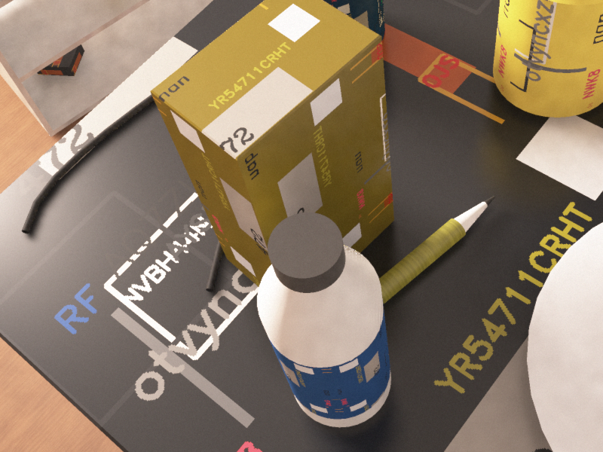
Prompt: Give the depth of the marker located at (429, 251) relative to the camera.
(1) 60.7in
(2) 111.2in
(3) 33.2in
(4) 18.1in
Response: 4

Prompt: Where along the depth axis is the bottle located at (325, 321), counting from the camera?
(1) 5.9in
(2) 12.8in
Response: 2

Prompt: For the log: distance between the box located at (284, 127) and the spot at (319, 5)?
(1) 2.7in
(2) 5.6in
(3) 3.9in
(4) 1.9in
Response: 1

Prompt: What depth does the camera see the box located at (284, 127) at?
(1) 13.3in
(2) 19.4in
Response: 1

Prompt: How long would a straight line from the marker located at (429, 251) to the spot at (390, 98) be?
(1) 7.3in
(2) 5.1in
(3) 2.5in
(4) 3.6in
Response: 2

